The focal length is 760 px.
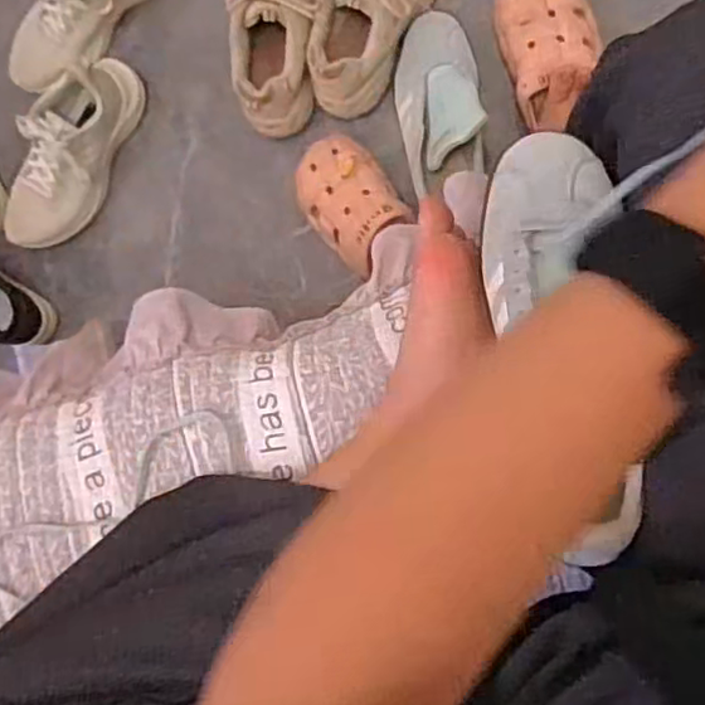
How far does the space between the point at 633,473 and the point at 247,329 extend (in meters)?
0.321

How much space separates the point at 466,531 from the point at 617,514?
0.242 m

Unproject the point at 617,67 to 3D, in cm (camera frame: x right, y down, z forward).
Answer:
(17.5, -18.7, 48.5)

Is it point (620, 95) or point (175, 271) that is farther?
point (175, 271)

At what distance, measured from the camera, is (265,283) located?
0.993 meters

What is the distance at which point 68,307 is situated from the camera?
40.58 inches

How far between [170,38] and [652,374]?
0.918 m

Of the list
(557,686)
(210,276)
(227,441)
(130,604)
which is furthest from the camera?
(210,276)

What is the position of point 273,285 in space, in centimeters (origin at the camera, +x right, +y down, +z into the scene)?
(-9.9, -8.7, 98.8)

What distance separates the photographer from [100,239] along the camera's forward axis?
1.019 m

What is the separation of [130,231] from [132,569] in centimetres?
63.0

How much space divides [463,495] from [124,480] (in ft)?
1.280

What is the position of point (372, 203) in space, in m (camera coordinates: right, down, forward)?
(0.025, -0.173, 0.879)

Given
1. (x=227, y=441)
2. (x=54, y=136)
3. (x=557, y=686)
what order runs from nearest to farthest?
(x=557, y=686), (x=227, y=441), (x=54, y=136)

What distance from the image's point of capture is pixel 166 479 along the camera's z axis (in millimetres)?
539

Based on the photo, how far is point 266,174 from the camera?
96.3 centimetres

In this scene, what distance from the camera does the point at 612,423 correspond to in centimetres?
20.4

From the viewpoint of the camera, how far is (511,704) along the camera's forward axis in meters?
0.392

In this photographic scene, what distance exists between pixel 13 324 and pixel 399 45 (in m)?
0.595

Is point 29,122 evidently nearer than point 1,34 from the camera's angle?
Yes

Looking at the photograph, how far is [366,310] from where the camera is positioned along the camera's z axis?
21.92 inches

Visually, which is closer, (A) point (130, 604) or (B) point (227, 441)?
(A) point (130, 604)

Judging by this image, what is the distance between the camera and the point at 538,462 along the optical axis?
0.206 m
